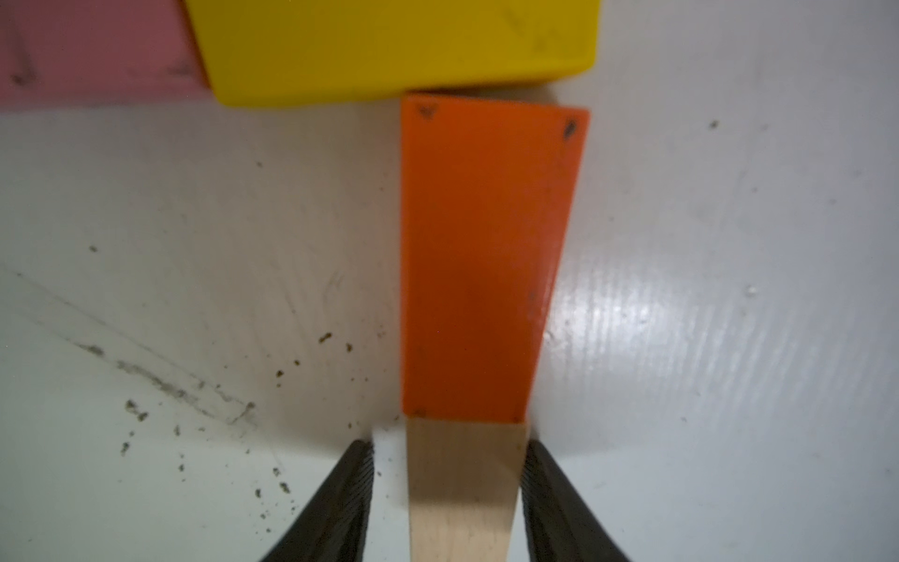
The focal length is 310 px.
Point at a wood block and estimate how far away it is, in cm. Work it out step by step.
Pixel: (461, 487)
Endpoints: (408, 489), (518, 489)
Span in the image = 518 - 408 = 110 px
Real span: about 2.8 cm
Distance = focal length * real span / span in the image = 310 * 2.8 / 110 = 7.9 cm
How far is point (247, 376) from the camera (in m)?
0.087
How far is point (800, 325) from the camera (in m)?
0.075
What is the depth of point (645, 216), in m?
0.066
